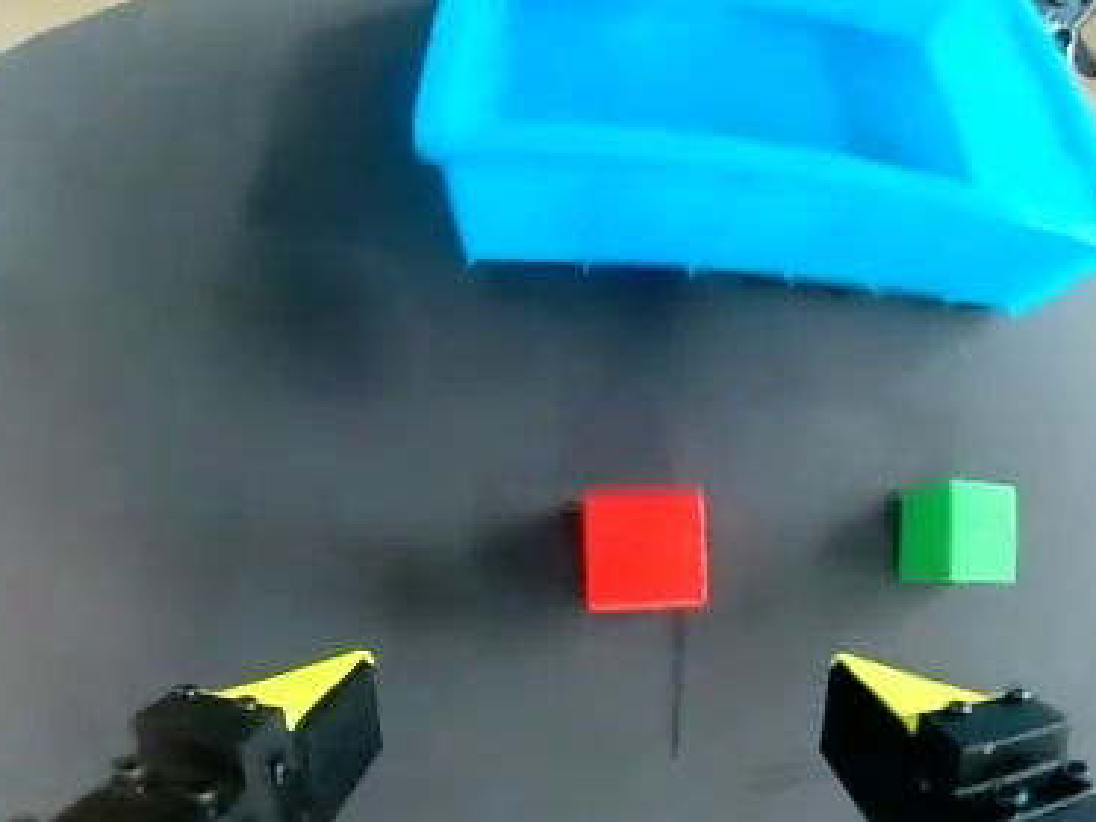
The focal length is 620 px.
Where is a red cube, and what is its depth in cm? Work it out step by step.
Position in the image: (643, 549)
Edges: (581, 550), (708, 550)
Span in the image = 708 - 581 = 127 px
Actual span: about 3.2 cm
Depth = focal length * actual span / span in the image = 620 * 3.2 / 127 = 15.6 cm
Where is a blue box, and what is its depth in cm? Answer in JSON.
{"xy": [573, 213], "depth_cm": 16.2}
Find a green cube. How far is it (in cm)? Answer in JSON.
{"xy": [956, 531], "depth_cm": 15.9}
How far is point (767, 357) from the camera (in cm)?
19.5
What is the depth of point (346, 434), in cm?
18.0
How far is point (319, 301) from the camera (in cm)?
18.8
